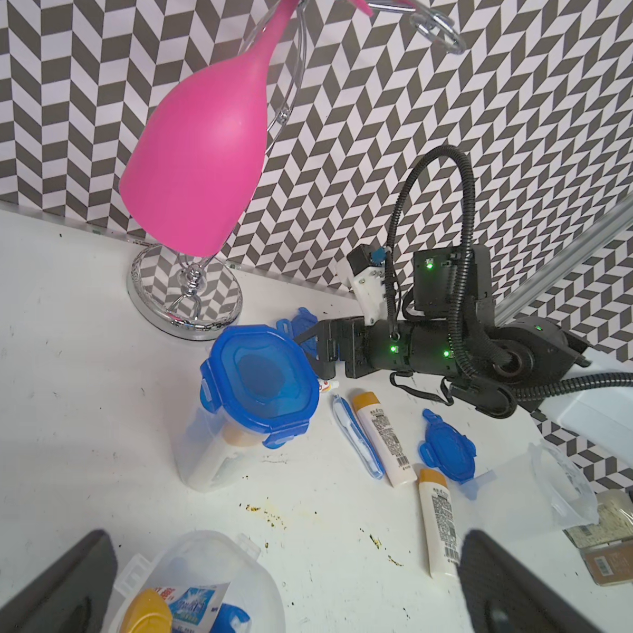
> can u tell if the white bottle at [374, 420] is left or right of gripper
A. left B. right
B.
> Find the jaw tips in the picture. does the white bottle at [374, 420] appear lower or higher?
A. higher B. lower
A.
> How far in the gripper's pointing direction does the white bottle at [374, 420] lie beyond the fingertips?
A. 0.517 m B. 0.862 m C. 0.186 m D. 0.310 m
D.
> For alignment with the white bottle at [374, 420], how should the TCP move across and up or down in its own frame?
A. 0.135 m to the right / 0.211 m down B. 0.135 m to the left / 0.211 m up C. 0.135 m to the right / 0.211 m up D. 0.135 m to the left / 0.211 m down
A.
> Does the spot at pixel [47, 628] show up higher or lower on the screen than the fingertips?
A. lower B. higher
A.
